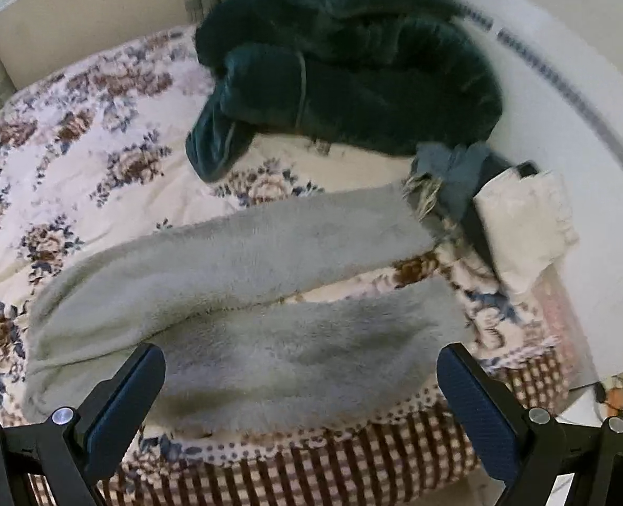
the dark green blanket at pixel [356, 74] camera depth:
593 millimeters
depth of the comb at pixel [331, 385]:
Not in frame
